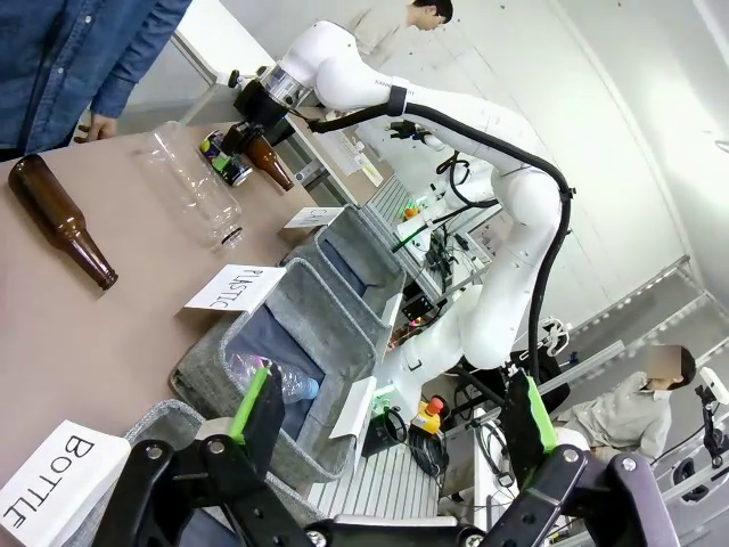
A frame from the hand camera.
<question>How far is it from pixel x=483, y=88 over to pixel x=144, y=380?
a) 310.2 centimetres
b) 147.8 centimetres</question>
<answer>a</answer>
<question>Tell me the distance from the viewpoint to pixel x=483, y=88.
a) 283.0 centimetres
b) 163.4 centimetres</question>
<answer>a</answer>
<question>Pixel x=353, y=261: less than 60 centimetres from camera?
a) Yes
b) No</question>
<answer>b</answer>
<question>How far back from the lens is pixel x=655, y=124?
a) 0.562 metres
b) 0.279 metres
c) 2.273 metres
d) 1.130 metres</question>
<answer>c</answer>
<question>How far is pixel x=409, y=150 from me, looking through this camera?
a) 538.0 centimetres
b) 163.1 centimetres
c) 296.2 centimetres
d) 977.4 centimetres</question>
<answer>c</answer>
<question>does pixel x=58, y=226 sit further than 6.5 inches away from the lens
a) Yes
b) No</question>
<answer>a</answer>
